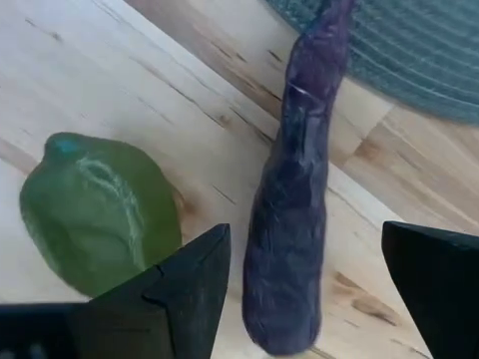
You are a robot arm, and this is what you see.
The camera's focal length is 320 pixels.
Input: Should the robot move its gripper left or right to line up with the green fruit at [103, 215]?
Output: Left.
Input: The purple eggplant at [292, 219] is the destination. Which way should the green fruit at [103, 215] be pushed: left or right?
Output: Right.
